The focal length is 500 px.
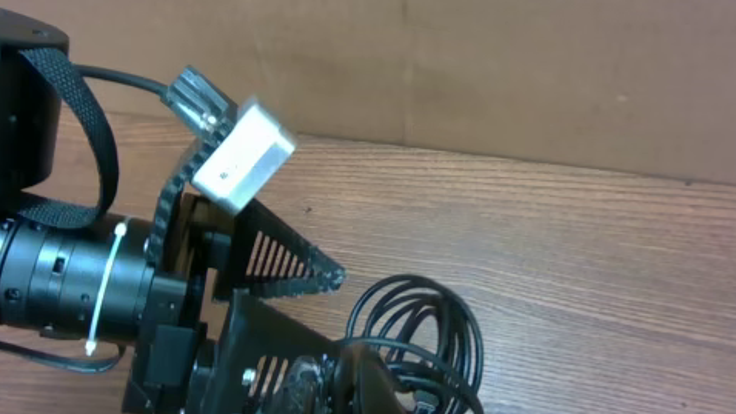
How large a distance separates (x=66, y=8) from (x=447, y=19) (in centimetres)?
37.4

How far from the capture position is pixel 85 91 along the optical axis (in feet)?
0.584

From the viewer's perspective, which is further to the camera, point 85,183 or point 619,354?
point 85,183

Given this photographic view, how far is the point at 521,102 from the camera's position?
18.84 inches

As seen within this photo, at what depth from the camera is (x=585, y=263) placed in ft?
1.633

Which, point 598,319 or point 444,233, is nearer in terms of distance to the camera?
point 598,319

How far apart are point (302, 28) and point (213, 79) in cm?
14.1

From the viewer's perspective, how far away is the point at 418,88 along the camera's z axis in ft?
1.607

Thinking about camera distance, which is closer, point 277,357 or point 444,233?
point 277,357

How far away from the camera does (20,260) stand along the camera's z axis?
0.186 m

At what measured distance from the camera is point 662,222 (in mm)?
512

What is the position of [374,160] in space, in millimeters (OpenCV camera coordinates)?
(7, -52, 569)

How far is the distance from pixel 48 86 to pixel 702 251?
551mm

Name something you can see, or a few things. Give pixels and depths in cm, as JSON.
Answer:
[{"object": "plain matte cardboard wall", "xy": [553, 34], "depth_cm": 40.3}]

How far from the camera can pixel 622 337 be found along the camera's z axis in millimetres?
465

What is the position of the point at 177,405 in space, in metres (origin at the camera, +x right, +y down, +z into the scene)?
(-0.074, 0.078, 0.193)

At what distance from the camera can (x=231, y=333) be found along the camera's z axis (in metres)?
0.172

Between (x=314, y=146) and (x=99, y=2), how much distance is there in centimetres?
26.2
